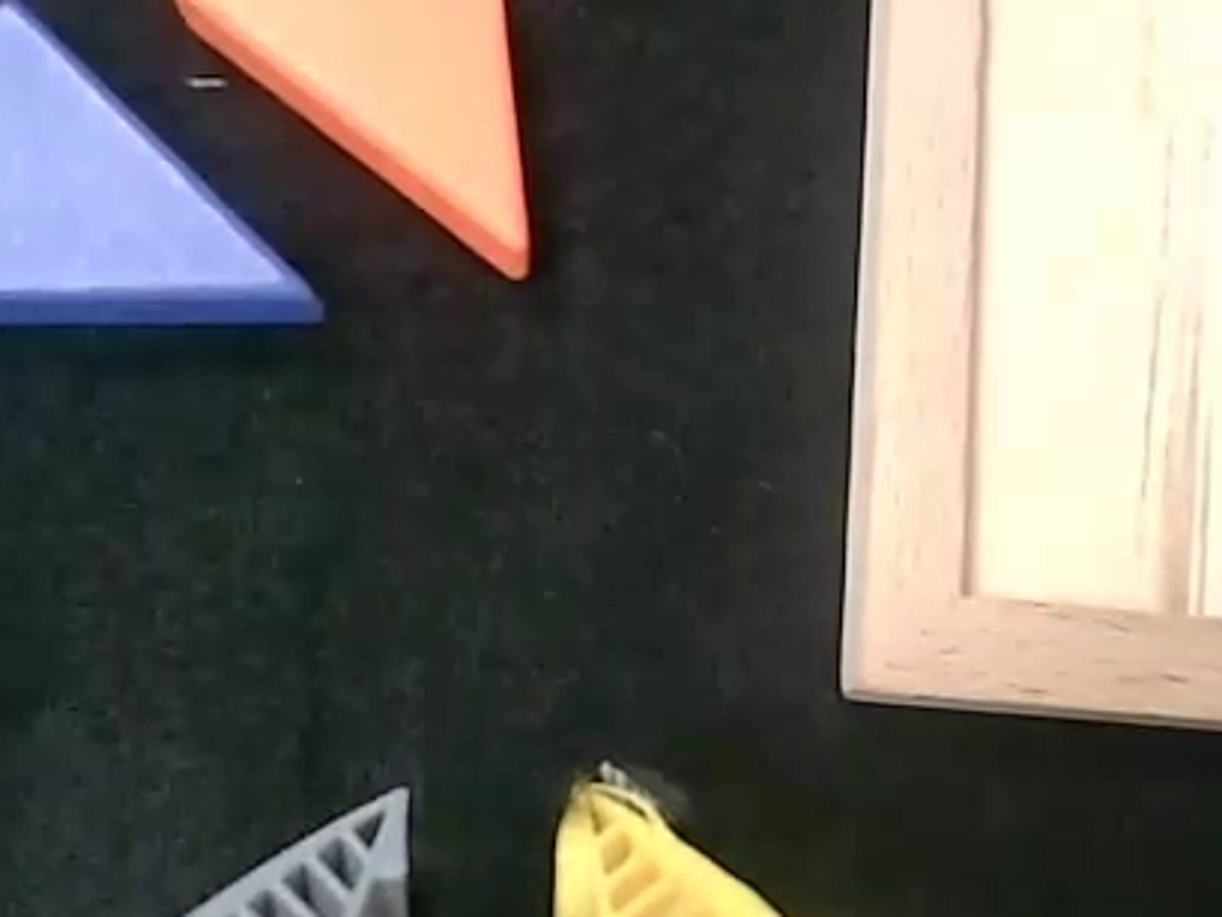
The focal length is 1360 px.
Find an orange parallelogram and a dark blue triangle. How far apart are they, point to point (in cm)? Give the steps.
Orange parallelogram: at (371, 25), depth: about 13.9 cm
Dark blue triangle: at (4, 198), depth: about 13.8 cm
Gap across the image: about 4.1 cm
Depth gap = 13.9 - 13.8 = 0.1 cm
Straight-line distance = sqrt(gap across the image^2 + depth gap^2) = sqrt(4.1^2 + 0.1^2) = 4.1 cm
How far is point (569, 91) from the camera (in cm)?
14.6
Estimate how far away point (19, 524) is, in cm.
14.3
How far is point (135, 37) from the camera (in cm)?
14.9
